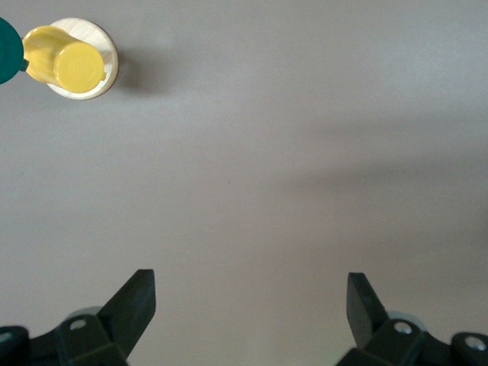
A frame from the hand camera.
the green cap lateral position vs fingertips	9.1 in left
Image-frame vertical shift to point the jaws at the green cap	Up
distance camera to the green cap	12.0 in
